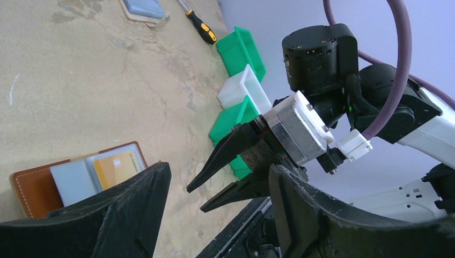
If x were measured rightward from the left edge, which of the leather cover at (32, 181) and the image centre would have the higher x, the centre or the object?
the centre
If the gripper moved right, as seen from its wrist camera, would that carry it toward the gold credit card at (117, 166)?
no
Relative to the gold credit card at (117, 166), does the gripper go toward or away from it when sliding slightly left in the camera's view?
toward
